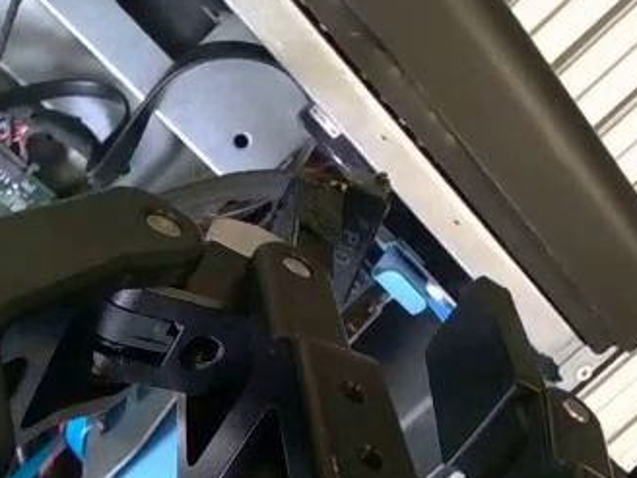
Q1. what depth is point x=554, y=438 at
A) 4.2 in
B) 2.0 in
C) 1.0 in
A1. A

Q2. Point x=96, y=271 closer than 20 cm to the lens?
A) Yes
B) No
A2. A

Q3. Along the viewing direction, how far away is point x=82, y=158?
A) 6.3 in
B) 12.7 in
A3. B

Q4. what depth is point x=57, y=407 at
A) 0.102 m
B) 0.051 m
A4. A

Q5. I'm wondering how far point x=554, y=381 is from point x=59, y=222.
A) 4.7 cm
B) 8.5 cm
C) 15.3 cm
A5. C

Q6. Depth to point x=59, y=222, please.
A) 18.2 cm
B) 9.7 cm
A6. B

